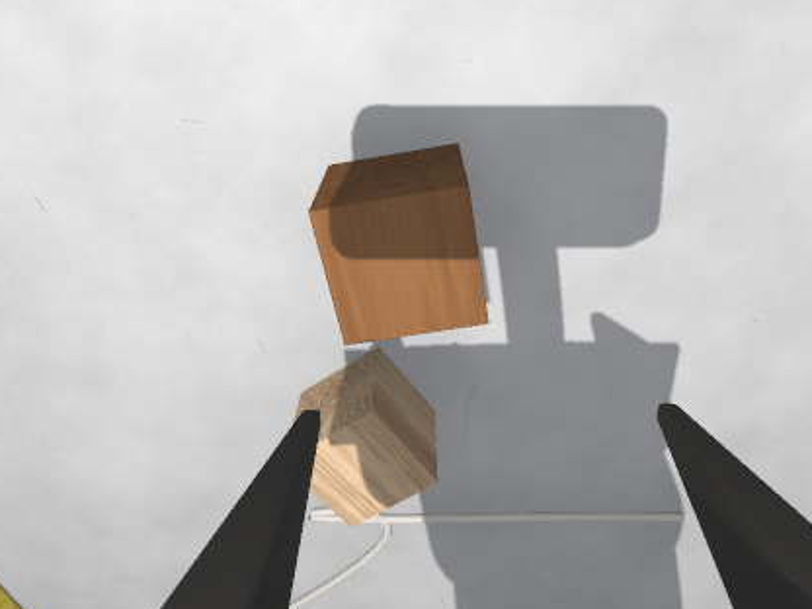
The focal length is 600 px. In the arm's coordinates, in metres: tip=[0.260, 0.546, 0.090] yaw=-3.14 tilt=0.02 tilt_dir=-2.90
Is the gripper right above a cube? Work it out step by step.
Cube: at (399, 244)
Where the gripper would land: (463, 262)
Error right in the image: about -0.018 m
Error up in the image: about 0.006 m
Image right, in the arm's axes = (cos(yaw), sin(yaw)) = (cos(-3.14), sin(-3.14)) = (-1.000, -0.002)
Image up, in the arm's axes = (-sin(yaw), cos(yaw)) = (0.002, -1.000)
Move = error right * image right + error up * image up = -0.018 * (-1.000, -0.002) + 0.006 * (0.002, -1.000) = (0.018, -0.006) m
New position = tip + move = (0.260, 0.546) + (0.018, -0.006) = (0.278, 0.540) m
Length of the move = sqrt(0.018^2 + (-0.006)^2) = 0.019 m
Lined up (within 0.02 m)? 0.019 < 0.02, so yes
